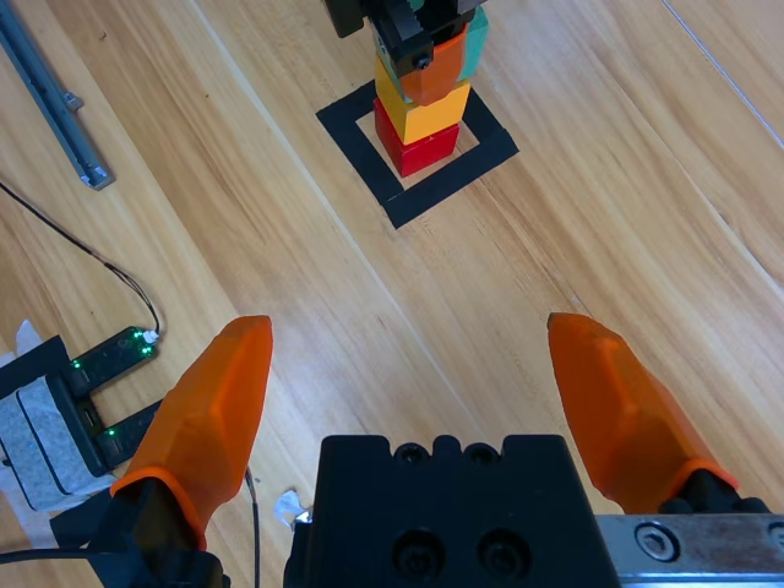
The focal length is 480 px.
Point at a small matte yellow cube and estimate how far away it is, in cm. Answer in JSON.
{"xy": [414, 123], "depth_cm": 26.7}
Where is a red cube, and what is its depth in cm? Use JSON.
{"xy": [412, 158], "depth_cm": 30.9}
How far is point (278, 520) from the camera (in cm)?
30.2
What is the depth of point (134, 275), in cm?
32.3
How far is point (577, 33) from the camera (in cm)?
34.3
